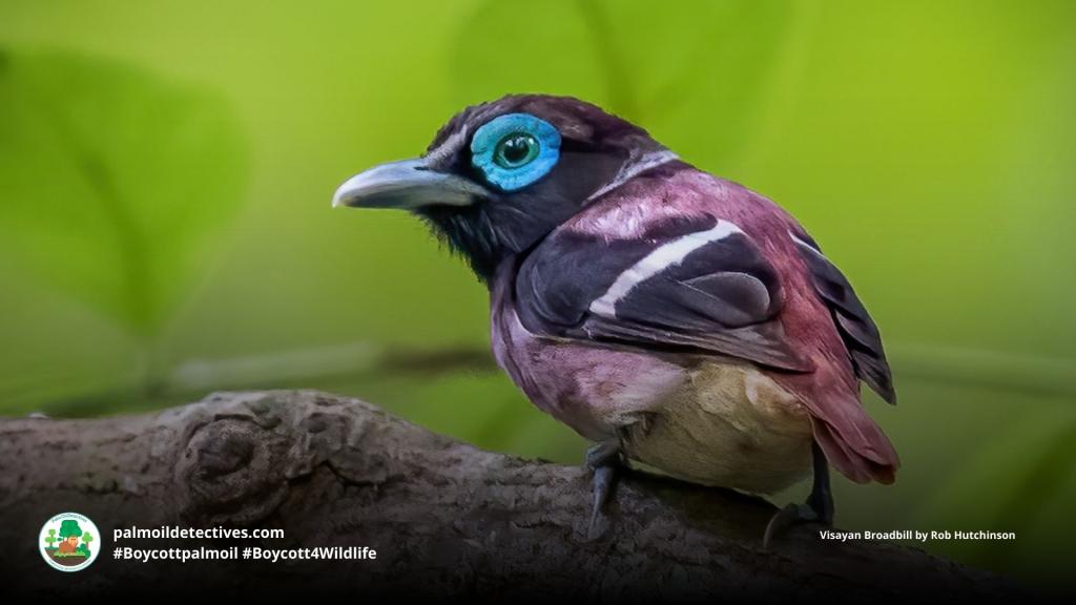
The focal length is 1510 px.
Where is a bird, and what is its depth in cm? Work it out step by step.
Position in the image: (652, 300)
Edge pixels: (436, 141), (892, 481)
Apparent size = sqrt((892 - 436)**2 + (481 - 141)**2) = 569 px
Physical size ~ 11.3 cm
Distance from the camera = focal length * physical size / apparent size = 1510 * 11.3 / 569 = 30.0 cm
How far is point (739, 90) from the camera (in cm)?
34.4
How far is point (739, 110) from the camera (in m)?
0.344
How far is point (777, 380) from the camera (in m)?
0.281
